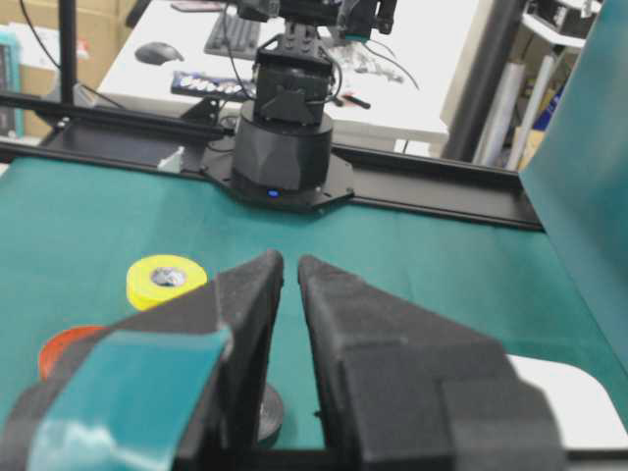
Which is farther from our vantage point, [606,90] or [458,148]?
[458,148]

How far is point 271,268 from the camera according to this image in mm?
134

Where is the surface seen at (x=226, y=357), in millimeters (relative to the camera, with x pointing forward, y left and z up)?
(89, 12, -16)

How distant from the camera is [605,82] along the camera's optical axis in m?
0.77

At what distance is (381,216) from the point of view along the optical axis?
0.82 metres

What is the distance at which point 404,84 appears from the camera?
5.210 ft

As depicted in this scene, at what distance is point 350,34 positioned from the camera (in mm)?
690

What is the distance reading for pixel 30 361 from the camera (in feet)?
1.67

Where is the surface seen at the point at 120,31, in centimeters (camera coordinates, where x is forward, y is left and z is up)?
(240.8, 71.7, 80.7)

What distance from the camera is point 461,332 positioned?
0.312 feet

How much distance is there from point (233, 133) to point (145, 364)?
35.35 inches

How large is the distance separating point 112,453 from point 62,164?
0.79m

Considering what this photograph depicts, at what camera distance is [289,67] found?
30.00 inches

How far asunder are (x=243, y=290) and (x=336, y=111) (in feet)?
4.13

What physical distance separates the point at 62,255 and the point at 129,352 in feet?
1.94

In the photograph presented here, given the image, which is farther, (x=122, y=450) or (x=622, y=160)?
(x=622, y=160)

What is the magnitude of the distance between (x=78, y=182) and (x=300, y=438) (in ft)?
1.48

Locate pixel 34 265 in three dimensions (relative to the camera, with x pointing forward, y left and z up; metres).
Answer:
(0.616, 0.266, -0.019)

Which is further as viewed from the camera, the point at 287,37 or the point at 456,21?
the point at 456,21

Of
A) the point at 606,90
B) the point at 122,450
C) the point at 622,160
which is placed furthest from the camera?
the point at 606,90

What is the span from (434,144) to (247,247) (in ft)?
2.52

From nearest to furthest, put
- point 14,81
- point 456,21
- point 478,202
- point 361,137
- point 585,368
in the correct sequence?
point 585,368 → point 478,202 → point 361,137 → point 14,81 → point 456,21

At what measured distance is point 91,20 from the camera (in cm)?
237.8
